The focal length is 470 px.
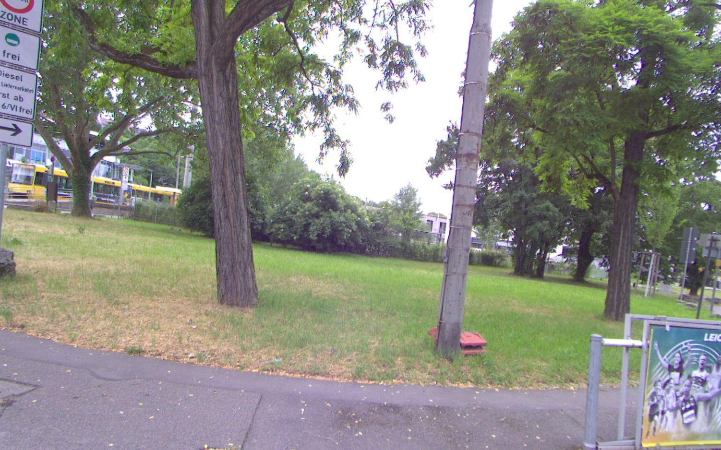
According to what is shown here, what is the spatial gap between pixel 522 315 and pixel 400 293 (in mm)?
2836

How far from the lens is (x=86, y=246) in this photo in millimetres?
12301

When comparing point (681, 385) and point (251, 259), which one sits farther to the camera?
point (251, 259)

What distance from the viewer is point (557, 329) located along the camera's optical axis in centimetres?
817

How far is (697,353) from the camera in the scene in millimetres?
3573

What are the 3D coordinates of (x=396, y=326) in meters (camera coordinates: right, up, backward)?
(0.57, -1.53, -7.28)

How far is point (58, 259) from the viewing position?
992cm

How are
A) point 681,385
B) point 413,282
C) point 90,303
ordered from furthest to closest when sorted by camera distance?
point 413,282, point 90,303, point 681,385

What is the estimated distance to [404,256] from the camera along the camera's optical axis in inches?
1187

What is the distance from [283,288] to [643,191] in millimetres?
8356

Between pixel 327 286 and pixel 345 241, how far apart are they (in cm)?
1806

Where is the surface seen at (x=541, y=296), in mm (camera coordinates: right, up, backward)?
(5405, -2064, -14043)

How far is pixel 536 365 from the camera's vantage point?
581 centimetres

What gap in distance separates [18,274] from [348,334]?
17.4 feet

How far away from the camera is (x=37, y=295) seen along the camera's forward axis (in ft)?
20.8

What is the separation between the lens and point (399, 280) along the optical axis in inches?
551

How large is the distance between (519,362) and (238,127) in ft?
16.1

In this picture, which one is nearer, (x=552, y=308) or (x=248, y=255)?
(x=248, y=255)

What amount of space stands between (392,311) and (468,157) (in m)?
3.70

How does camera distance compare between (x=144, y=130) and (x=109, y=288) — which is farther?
(x=144, y=130)

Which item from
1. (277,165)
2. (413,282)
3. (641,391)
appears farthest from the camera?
(277,165)

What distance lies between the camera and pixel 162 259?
1142 cm

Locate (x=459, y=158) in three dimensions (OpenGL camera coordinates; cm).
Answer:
(117, 76, -569)
